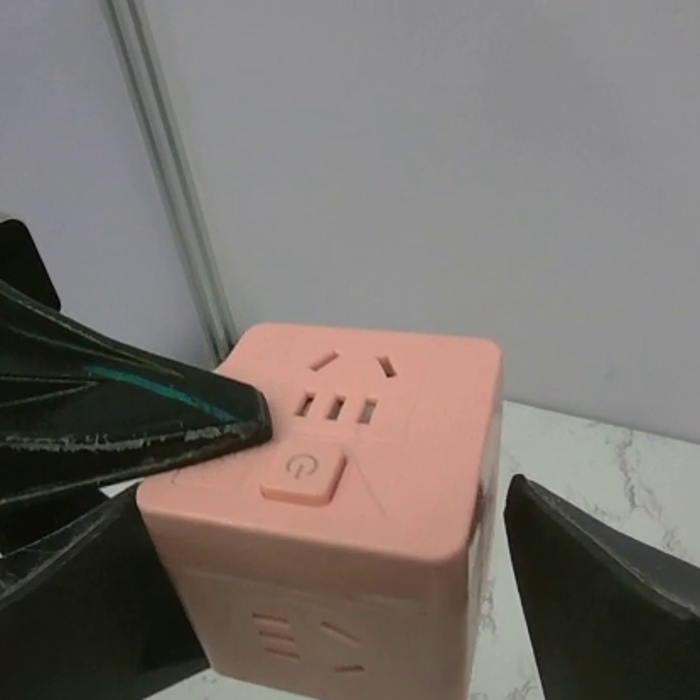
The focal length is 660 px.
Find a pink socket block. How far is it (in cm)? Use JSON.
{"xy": [324, 549], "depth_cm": 10.5}
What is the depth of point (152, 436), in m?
0.114
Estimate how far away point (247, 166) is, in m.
0.702
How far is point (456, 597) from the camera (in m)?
0.107
